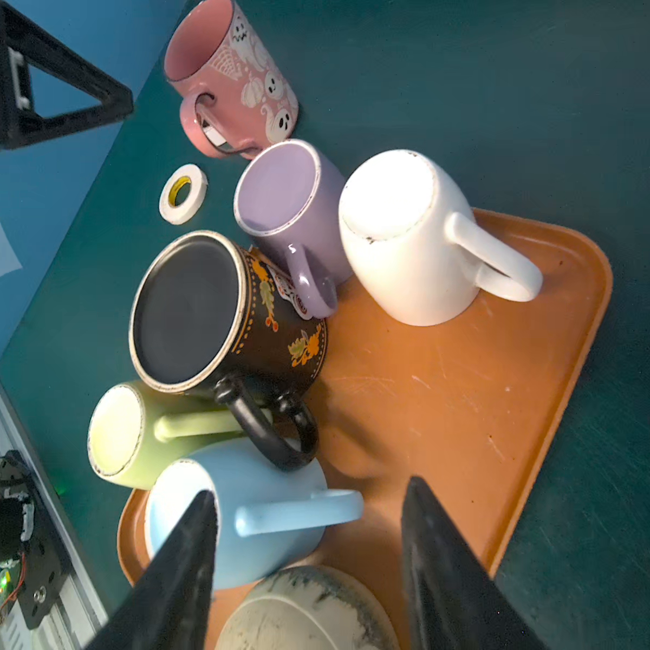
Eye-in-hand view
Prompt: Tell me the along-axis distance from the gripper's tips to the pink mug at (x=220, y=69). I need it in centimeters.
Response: 30.1 centimeters ahead.

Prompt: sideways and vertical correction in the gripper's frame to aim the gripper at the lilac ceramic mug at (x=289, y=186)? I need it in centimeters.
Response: It's 0.2 centimeters to the left and 4.2 centimeters up in the gripper's frame.

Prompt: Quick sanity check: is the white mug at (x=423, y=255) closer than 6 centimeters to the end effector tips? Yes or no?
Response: no

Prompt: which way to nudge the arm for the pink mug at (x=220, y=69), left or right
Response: I'd say left.

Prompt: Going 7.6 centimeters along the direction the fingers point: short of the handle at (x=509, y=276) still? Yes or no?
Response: yes

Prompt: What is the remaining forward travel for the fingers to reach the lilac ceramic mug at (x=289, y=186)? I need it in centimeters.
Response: Still 20.4 centimeters.

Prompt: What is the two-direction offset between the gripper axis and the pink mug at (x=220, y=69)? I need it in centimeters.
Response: To center the pink mug at (x=220, y=69) on the tool axis, the gripper moves 6.2 centimeters to the left and 11.6 centimeters up.

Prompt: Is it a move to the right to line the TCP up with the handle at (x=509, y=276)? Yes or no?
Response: yes

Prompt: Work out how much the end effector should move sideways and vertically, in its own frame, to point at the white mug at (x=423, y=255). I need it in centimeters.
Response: The sideways and vertical offset from the gripper's axis to the white mug at (x=423, y=255) is 6.9 centimeters to the right and 2.3 centimeters up.

